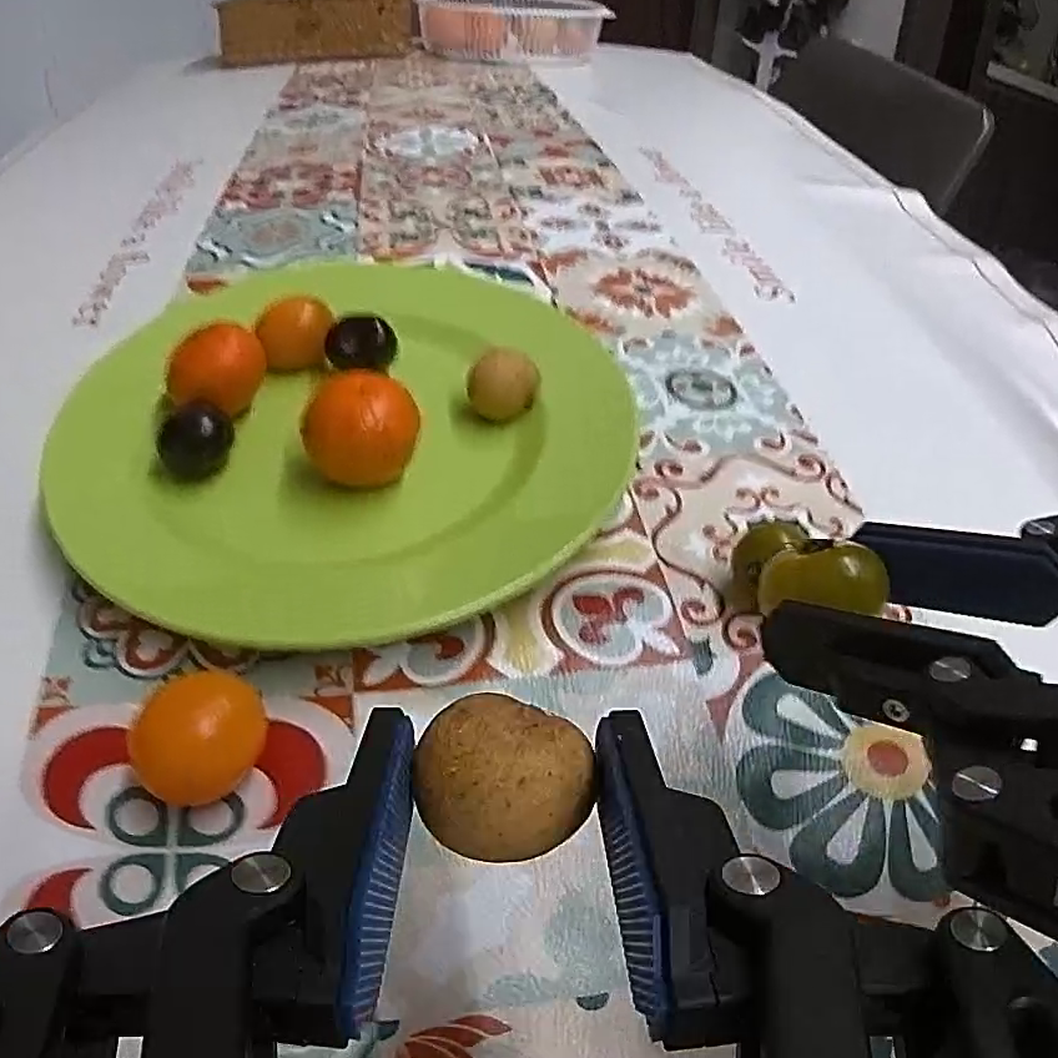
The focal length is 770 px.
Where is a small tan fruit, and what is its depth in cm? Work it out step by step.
Location: (503, 382)
Endpoints: (495, 424), (510, 347)
Size in the image = sqrt((510 - 495)**2 + (424 - 347)**2) = 78 px
Physical size ~ 3.0 cm
Distance = focal length * physical size / size in the image = 770 * 3.0 / 78 = 29.6 cm
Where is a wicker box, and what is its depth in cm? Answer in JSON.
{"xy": [313, 25], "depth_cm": 80.8}
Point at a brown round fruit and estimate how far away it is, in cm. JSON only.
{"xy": [503, 777], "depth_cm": 10.6}
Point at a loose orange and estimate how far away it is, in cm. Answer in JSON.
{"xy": [200, 736], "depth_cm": 17.1}
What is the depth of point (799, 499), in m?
0.280
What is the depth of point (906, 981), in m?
0.060
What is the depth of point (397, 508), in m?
0.256
